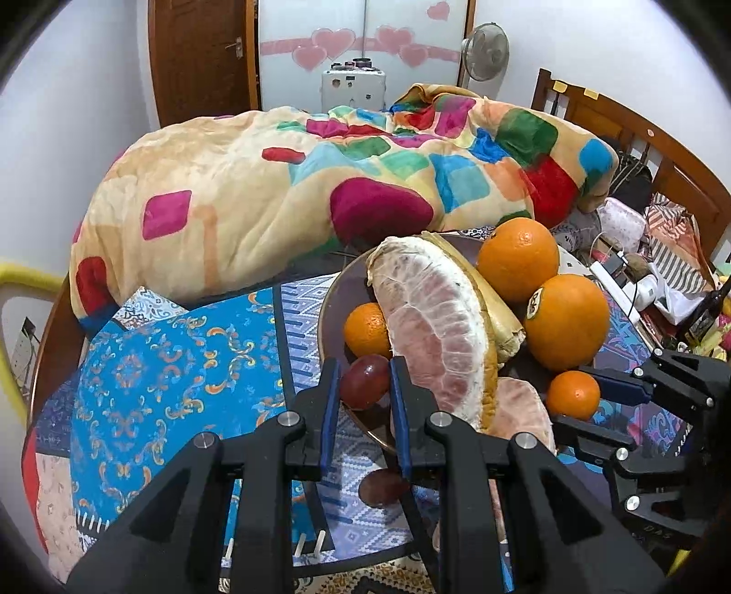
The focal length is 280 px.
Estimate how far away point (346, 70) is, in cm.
118.5
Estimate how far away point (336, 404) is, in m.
0.094
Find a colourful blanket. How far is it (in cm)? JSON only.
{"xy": [209, 205], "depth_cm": 35.0}
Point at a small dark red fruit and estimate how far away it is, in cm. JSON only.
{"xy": [366, 380], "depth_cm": 11.2}
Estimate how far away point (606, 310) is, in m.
0.126
